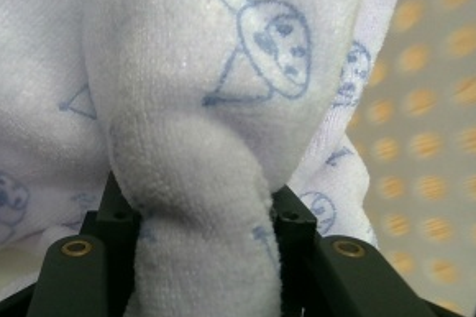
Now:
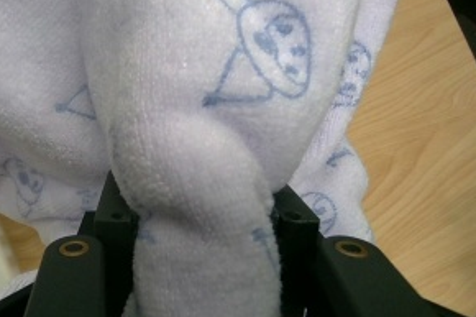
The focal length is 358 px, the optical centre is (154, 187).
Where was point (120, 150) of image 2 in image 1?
moved
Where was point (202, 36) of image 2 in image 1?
moved
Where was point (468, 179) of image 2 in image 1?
out of view
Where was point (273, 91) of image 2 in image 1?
moved
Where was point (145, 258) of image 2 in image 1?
moved
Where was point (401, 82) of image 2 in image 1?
out of view
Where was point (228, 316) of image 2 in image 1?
moved
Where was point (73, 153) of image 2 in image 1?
moved
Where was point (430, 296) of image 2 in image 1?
out of view
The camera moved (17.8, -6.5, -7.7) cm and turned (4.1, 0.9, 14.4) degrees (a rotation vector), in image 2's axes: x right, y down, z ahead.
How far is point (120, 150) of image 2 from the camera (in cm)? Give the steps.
In image 1: it moved, so can't triangulate
Depth ≈ 8.4 cm
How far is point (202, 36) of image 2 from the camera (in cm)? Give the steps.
In image 1: it moved, so can't triangulate
Depth ≈ 8.0 cm
